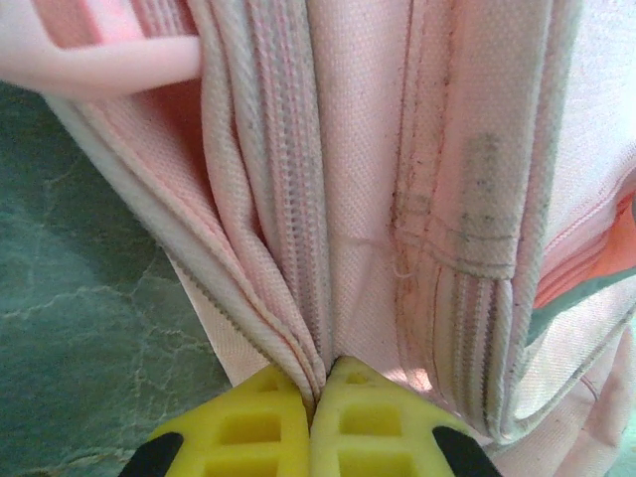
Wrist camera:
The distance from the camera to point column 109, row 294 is 8 cm.
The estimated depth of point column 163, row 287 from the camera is 9 cm.
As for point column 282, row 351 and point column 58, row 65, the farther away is point column 282, row 351.
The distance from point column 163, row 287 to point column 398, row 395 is 6 cm.
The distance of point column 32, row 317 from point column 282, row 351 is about 5 cm.
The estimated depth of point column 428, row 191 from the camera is 8 cm.
